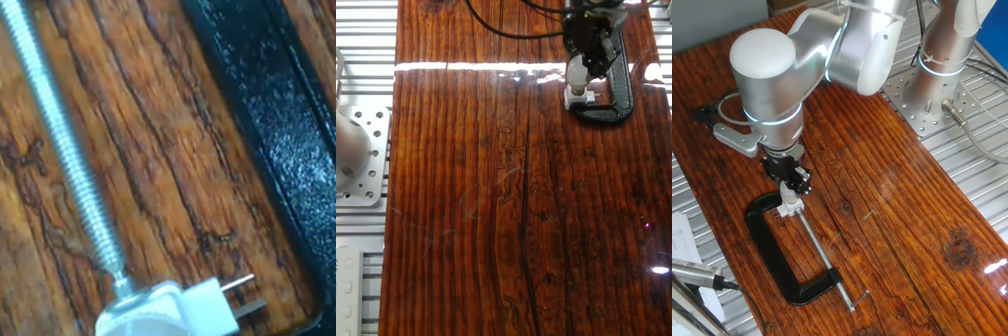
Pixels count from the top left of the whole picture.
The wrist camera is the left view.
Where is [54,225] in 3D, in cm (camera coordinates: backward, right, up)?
(-33.7, -5.8, -3.0)

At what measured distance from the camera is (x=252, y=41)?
327 millimetres

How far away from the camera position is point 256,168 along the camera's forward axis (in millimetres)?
326

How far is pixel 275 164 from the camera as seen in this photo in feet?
1.05

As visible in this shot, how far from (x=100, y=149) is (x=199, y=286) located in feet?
0.28

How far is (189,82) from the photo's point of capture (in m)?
0.34

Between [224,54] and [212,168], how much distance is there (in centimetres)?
5.7

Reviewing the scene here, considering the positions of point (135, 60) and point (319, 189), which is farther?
point (135, 60)

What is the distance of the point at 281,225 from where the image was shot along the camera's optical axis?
0.33 metres

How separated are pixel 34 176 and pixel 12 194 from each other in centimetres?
1.5

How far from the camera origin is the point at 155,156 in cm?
33.8

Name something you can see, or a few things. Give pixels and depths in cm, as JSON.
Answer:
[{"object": "socket", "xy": [211, 307], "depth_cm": 31.4}]

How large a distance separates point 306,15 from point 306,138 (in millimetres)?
66

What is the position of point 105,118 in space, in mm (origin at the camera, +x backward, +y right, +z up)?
(-340, -32, 25)

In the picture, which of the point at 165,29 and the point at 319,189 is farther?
the point at 165,29

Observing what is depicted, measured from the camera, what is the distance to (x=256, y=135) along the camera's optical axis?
12.70 inches

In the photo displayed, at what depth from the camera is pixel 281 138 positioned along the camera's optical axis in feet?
1.06
